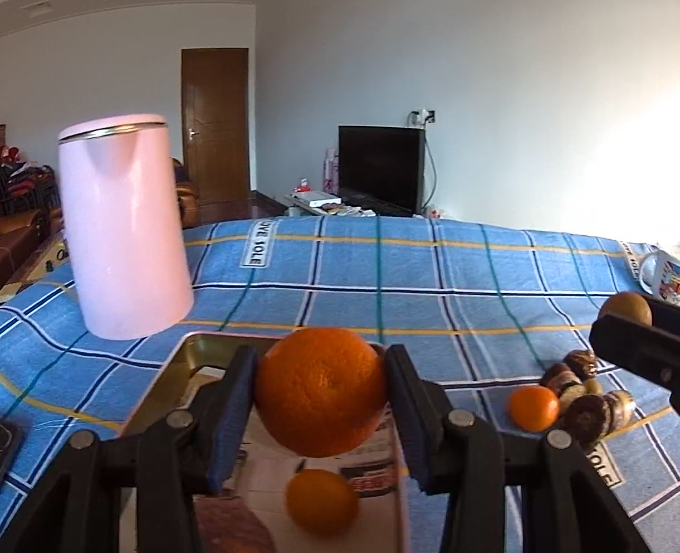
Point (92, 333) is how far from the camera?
29 cm.
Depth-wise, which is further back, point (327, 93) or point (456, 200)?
Point (327, 93).
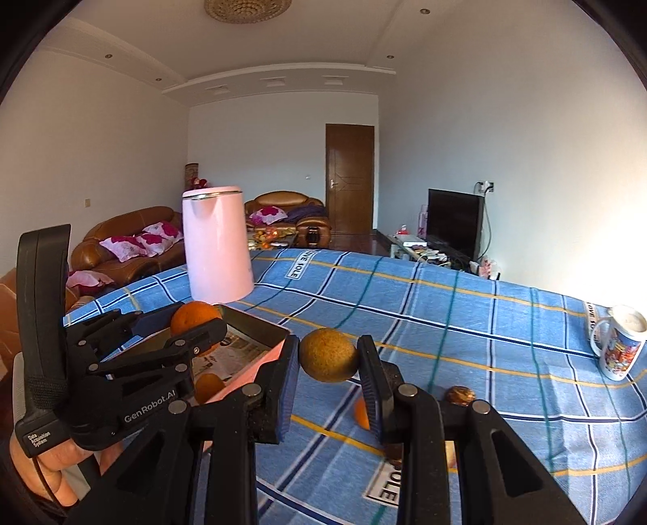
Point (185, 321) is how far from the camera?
17 cm.
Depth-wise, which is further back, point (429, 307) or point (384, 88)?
Point (384, 88).
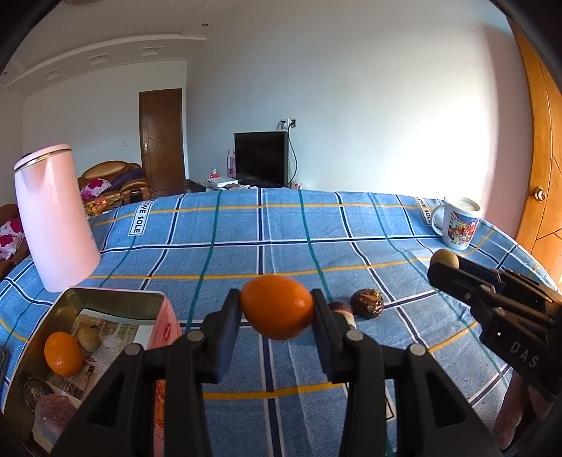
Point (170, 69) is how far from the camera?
281 cm.
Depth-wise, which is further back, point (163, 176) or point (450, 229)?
Point (163, 176).
